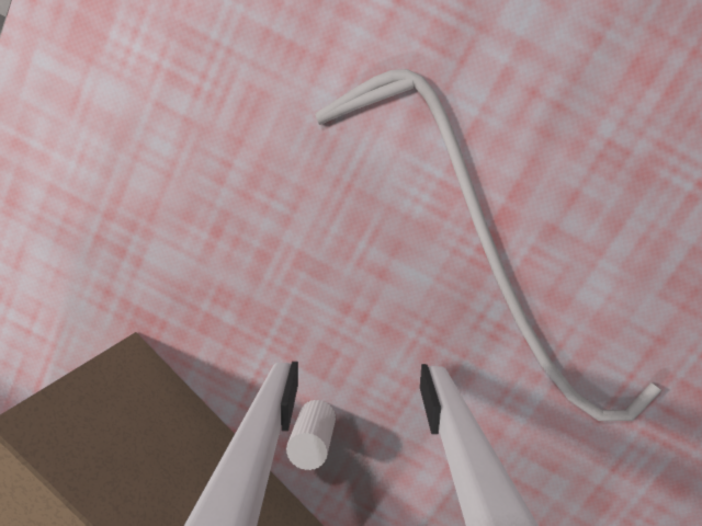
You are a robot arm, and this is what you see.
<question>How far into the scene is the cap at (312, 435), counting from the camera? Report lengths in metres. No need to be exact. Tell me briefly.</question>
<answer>The camera is 0.18 metres from the cap at (312, 435).</answer>
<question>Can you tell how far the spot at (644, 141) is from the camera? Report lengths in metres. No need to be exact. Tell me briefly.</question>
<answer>About 0.17 metres from the camera.</answer>
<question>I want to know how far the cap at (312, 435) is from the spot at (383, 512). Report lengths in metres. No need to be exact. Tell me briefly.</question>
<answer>Just about 0.07 metres.</answer>
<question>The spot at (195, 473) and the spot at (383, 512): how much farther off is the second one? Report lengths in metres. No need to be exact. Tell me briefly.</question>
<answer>I'd say 0.04 metres.</answer>
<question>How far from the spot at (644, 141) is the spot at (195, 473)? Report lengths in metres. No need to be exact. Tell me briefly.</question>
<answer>0.21 metres</answer>
